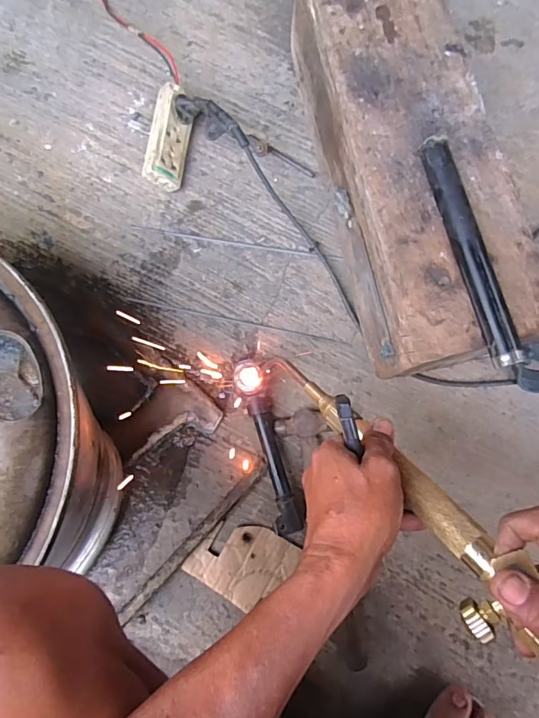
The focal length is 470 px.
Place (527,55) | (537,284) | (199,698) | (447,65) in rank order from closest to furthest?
(199,698) → (537,284) → (447,65) → (527,55)

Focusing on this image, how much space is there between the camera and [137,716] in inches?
9.34

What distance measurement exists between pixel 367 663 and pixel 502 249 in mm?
473

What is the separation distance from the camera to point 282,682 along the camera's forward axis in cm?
25.3

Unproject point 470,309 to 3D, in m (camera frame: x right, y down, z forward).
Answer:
(0.193, -0.047, 0.445)

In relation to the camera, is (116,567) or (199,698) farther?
(116,567)

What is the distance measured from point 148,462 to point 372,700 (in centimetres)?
37.8

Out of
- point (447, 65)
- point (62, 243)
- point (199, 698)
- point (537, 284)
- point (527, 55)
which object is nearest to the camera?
point (199, 698)

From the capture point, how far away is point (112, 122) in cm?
66.3

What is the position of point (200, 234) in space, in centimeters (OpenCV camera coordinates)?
(-9.3, -16.9, 63.2)

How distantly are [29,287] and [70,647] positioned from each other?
1.009 feet

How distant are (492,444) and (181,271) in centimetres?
45.9

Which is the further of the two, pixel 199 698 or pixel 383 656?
pixel 383 656

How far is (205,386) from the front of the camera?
1.936 feet

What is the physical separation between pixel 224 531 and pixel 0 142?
2.009 feet

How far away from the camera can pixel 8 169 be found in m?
0.646

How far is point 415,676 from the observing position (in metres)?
0.534

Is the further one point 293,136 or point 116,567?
point 293,136

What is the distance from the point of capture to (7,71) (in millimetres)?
680

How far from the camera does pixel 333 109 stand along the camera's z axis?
53.4 centimetres

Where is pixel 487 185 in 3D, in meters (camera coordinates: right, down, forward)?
(0.225, -0.179, 0.480)

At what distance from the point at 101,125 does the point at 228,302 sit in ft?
1.050

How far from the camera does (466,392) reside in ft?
1.962
